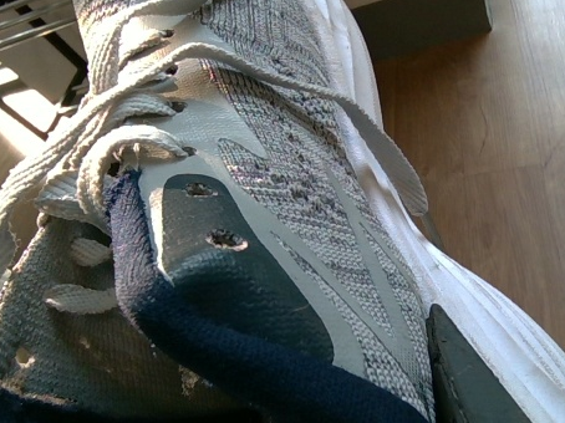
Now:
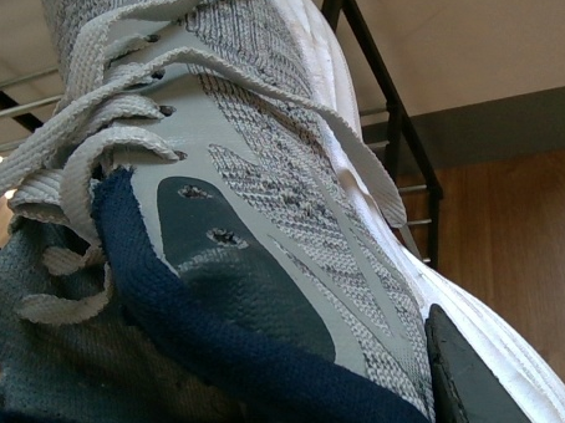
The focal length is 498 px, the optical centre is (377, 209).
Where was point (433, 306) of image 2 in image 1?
on the gripper
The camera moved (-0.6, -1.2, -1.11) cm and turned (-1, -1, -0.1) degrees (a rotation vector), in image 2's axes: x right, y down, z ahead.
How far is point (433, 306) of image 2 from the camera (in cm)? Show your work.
Match in image 1: it moves with the camera, so can't triangulate
Depth by eye: about 9.5 cm
